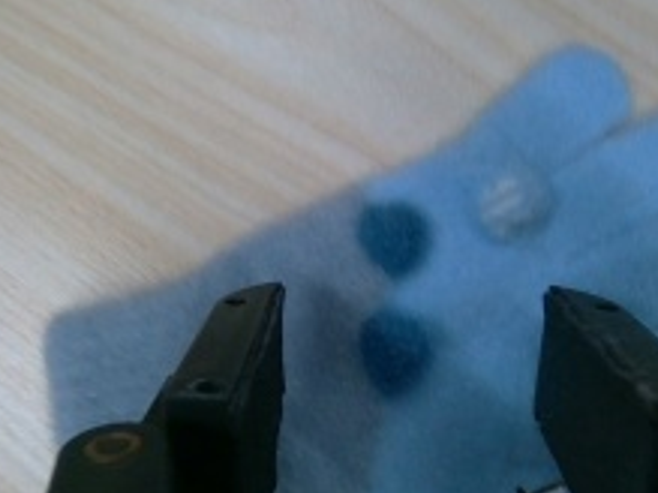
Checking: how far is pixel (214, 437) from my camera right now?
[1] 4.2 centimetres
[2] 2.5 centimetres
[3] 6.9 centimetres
3

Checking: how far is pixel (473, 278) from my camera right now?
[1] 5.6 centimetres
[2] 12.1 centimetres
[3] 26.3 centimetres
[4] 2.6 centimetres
2

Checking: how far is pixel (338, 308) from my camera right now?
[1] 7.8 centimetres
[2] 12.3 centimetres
2

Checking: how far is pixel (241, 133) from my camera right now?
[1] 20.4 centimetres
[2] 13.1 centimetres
2

